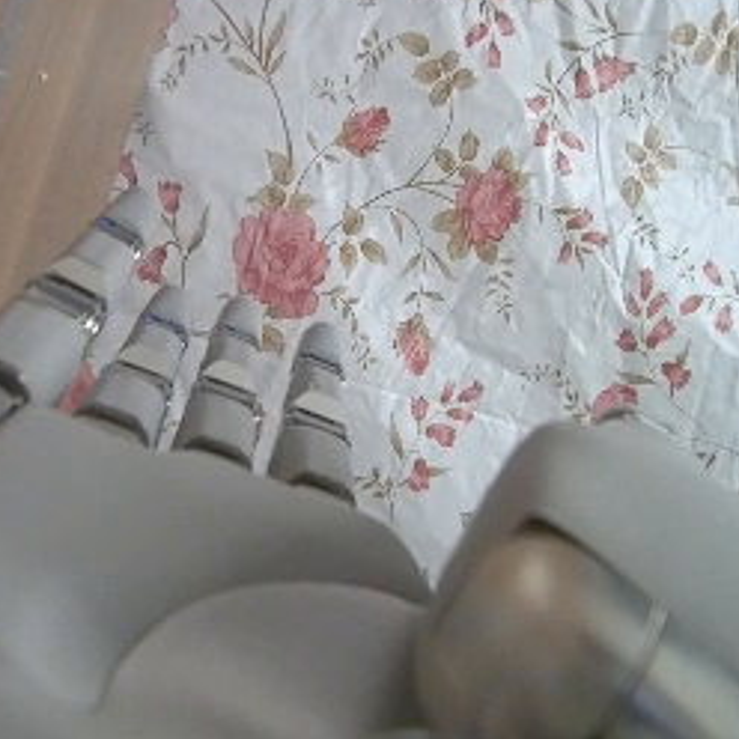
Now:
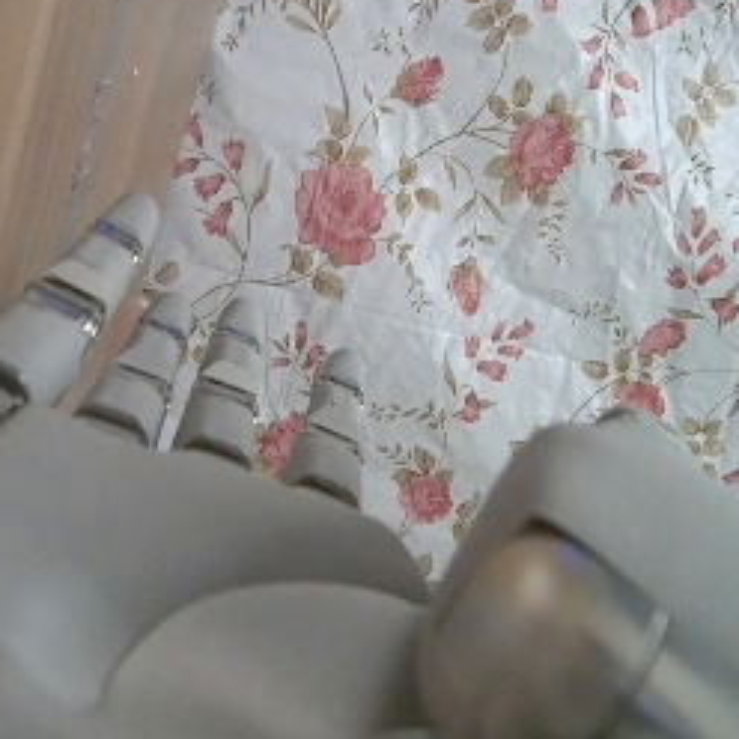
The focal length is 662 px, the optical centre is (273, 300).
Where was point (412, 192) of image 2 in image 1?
[357, 243]
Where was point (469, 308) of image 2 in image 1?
[417, 367]
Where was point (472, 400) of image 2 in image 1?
[420, 467]
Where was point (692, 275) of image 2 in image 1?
[642, 338]
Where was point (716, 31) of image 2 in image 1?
[656, 96]
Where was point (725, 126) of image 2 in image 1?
[668, 189]
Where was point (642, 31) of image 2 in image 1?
[585, 93]
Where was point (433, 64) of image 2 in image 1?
[379, 114]
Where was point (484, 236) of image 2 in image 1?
[431, 293]
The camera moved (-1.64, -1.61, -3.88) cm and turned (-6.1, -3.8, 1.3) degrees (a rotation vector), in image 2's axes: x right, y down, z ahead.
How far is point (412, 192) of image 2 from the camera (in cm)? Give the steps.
Match in image 1: (357, 243)
Lens distortion: small, but non-square pixels can throw off triangulation
Depth by eye ≈ 57.1 cm
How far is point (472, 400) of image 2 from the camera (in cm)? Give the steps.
Match in image 1: (420, 467)
Lens distortion: small, but non-square pixels can throw off triangulation
Depth by eye ≈ 59.1 cm
